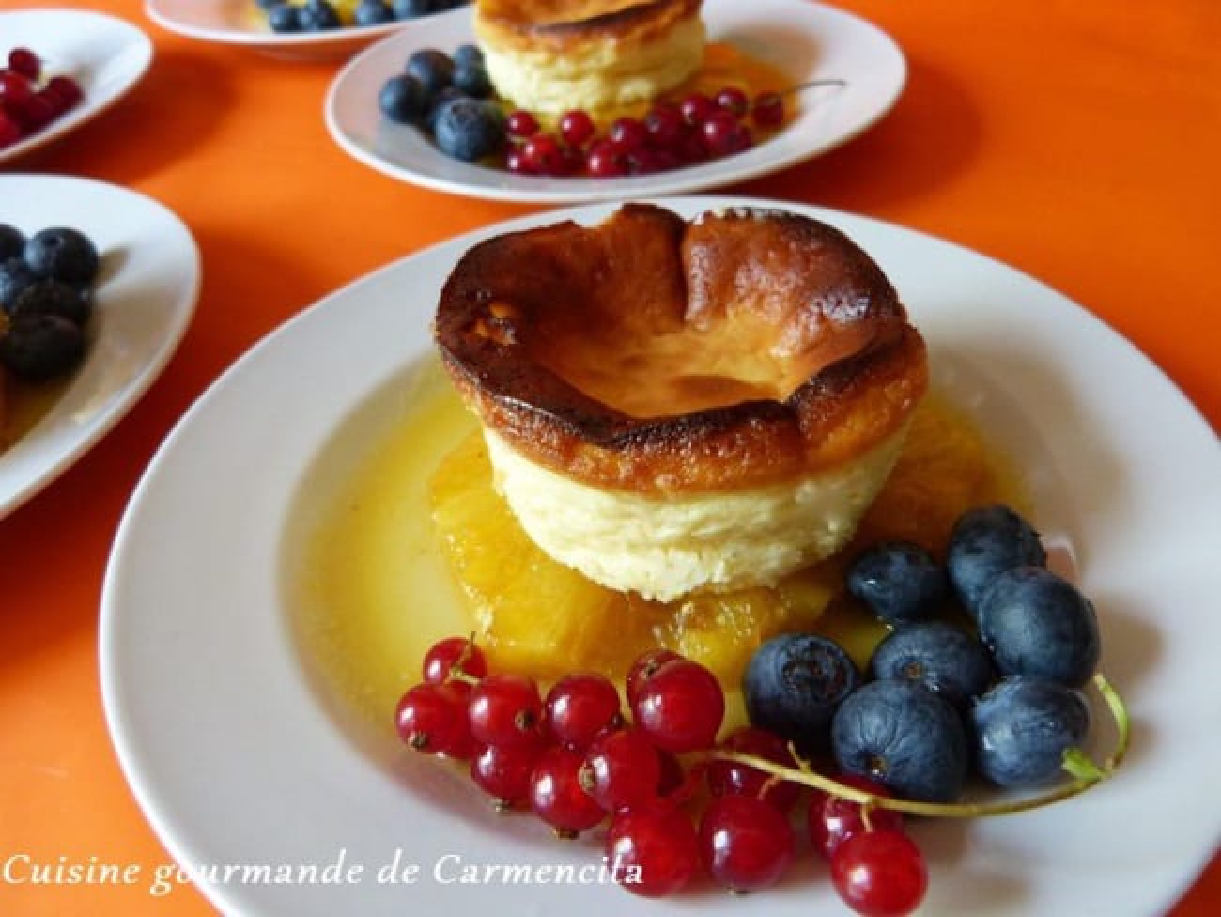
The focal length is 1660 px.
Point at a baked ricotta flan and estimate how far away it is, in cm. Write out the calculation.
Pixel: (682, 391)
Edges: (442, 354), (908, 421)
Size in the image = √((908 − 442)² + (421 − 354)²) = 471 px
Physical size ≈ 7.1 cm
Distance from the camera = focal length × physical size / size in the image = 1660 × 7.1 / 471 = 25.0 cm
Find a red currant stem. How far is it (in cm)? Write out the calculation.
Pixel: (957, 808)
Edges: (716, 760), (1122, 760)
Size in the image = 1122 − 716 = 406 px
Physical size ≈ 5.0 cm
Distance from the camera = focal length × physical size / size in the image = 1660 × 5.0 / 406 = 20.4 cm
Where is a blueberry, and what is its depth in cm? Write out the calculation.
Pixel: (902, 741)
Edges: (840, 707), (966, 773)
Size in the image = √((966 − 840)² + (773 − 707)²) = 142 px
Physical size ≈ 1.8 cm
Distance from the camera = focal length × physical size / size in the image = 1660 × 1.8 / 142 = 21.0 cm
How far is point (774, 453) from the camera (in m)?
0.233
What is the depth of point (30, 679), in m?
0.252
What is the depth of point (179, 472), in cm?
26.1
